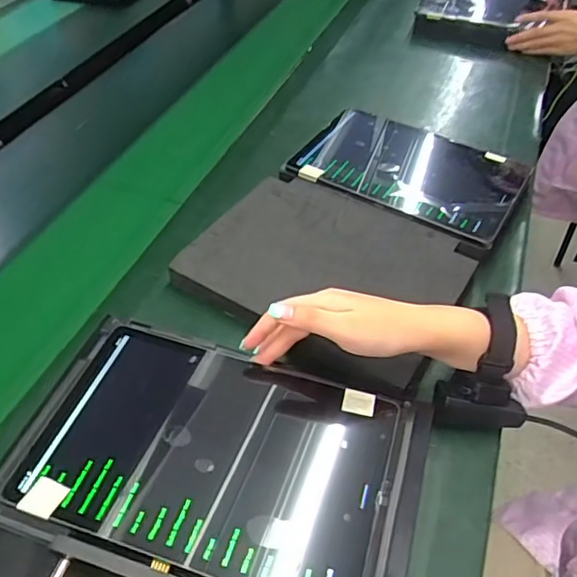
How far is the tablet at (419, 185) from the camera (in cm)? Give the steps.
Edges: (309, 140), (512, 207)
Real span ≈ 25.9 cm
Span in the image = √((512 − 309)² + (207 − 140)²) = 214 px
Focal length ≈ 560 px
Depth = focal length × real span / span in the image = 560 × 25.9 / 214 = 67.8 cm
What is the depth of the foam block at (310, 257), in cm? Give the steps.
Edges: (193, 239), (419, 369)
Real span ≈ 26.7 cm
Span in the image = √((419 − 193)² + (369 − 239)²) = 261 px
Depth = focal length × real span / span in the image = 560 × 26.7 / 261 = 57.3 cm
